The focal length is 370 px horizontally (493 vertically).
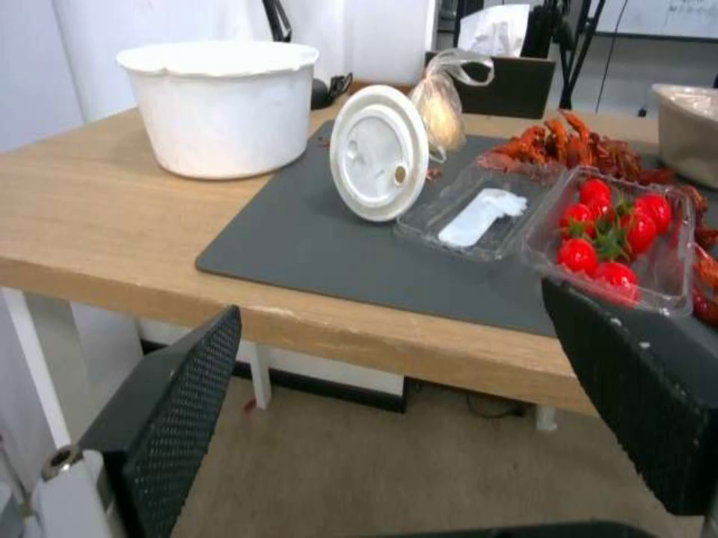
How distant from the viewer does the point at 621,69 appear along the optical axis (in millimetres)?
2426

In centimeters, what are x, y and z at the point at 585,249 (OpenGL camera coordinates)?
(16.5, 1.2, -26.2)

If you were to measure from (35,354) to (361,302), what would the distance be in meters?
0.477

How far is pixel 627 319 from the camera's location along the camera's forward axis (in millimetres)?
88

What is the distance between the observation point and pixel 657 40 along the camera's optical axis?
91.09 inches

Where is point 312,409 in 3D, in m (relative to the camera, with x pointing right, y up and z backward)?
(-0.151, -0.340, -1.200)

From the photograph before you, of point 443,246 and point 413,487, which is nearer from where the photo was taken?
point 443,246

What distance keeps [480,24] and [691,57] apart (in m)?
2.607

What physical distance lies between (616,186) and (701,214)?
0.237ft

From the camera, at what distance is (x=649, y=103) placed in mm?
2476

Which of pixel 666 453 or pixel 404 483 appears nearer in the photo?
pixel 666 453

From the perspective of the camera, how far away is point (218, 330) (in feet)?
0.335

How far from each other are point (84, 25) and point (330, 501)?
1113 mm

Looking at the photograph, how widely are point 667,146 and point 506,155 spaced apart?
0.216 metres

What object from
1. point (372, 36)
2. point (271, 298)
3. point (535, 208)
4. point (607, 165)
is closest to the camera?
point (271, 298)

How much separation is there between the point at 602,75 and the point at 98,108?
287.2cm

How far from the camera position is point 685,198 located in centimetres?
32.8

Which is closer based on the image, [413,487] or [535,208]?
[535,208]

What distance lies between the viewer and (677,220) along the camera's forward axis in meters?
0.322

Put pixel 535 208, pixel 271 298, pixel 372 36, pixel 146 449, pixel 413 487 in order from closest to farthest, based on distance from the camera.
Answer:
pixel 146 449 → pixel 271 298 → pixel 535 208 → pixel 372 36 → pixel 413 487

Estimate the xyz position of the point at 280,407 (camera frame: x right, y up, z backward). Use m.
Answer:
(-0.255, -0.335, -1.200)

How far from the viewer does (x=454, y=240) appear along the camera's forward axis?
0.316 meters

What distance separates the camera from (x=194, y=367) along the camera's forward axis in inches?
3.53
